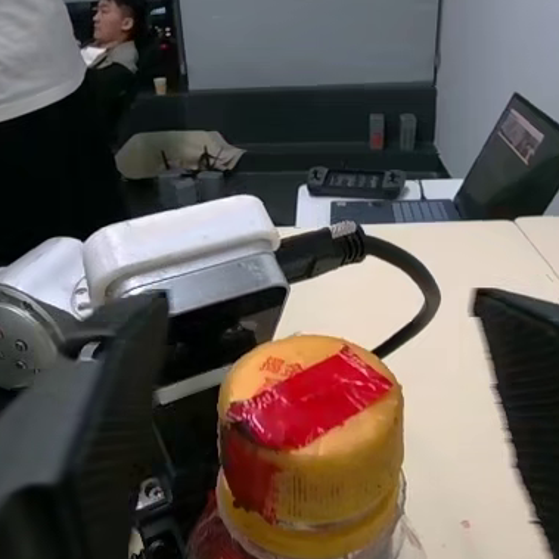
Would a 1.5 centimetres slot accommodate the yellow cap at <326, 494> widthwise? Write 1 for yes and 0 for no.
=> 0
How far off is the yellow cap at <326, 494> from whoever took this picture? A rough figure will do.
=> About 9 centimetres.
